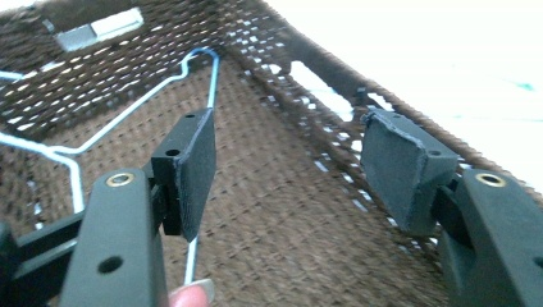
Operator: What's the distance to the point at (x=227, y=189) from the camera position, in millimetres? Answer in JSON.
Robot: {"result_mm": 263}
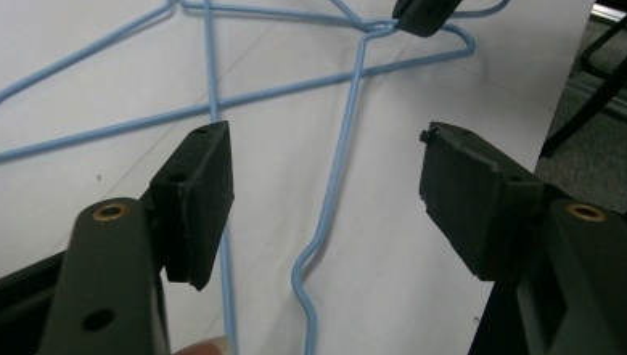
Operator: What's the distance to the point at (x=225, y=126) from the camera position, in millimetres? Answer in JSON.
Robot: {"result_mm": 105}
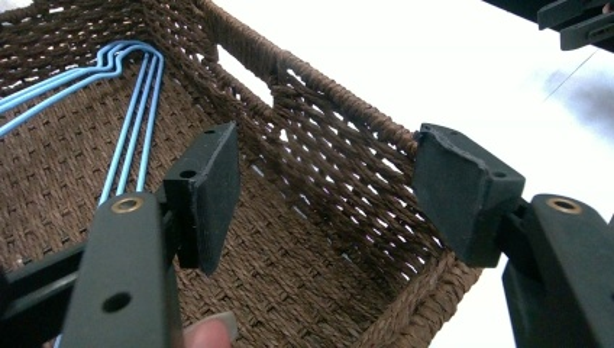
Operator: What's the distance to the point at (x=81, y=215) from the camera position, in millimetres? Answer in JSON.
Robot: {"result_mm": 227}
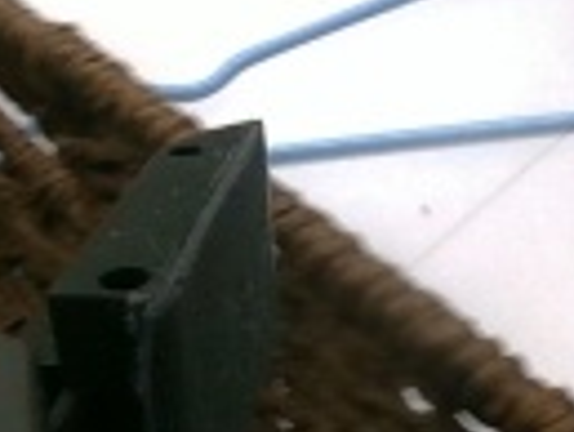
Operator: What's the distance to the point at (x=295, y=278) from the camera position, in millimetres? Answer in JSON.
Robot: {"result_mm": 148}
